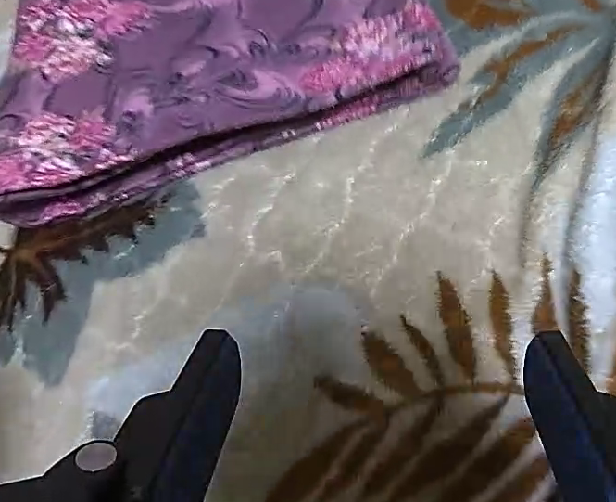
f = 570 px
### Checking: how far is the spot at pixel (202, 418) from my camera right now, in inches? Format: JSON
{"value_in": 3.8}

### How far away from the viewer does the spot at pixel (29, 379) sit, in inches? Format: JSON
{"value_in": 9.4}

### How far away does the spot at pixel (46, 154) sit from the point where this was shot, in inches? Format: JSON
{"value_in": 9.4}

### What is the distance between the spot at pixel (69, 279) and the spot at pixel (202, 418), measured point to point, in inches? Format: JSON
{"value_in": 7.1}

### So how far away from us is the spot at pixel (356, 104) in this picture, in inches? Format: JSON
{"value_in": 8.9}

### Determine the additional camera distance of the spot at pixel (69, 279) over the spot at pixel (524, 166). (Unit: inches) Format: JSON
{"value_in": 2.0}

### If I'm looking through this camera, how far away is the spot at pixel (18, 185), in inches? Format: JSON
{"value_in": 9.2}

